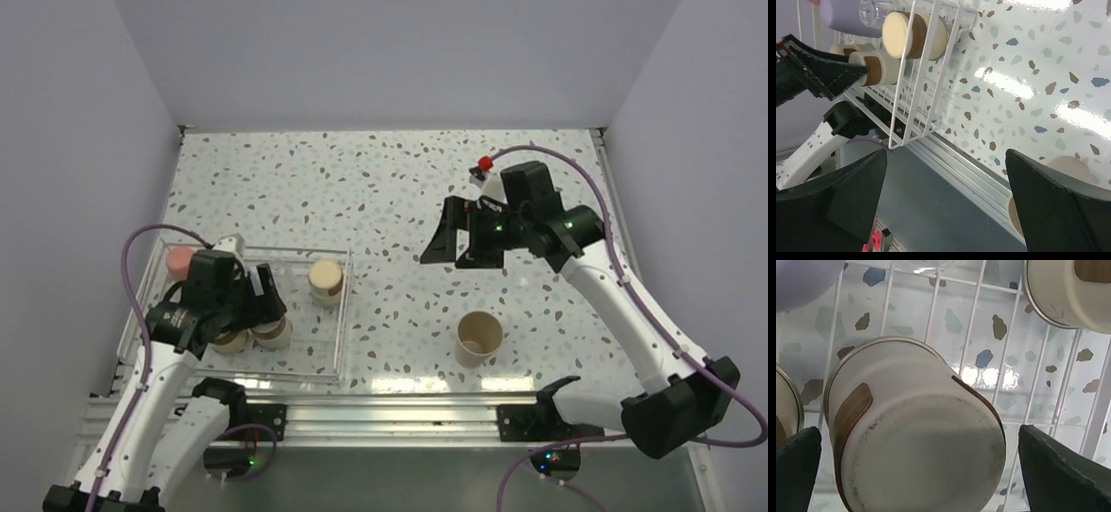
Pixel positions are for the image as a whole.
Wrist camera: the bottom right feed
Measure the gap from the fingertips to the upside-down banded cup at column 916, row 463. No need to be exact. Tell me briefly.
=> 2 centimetres.
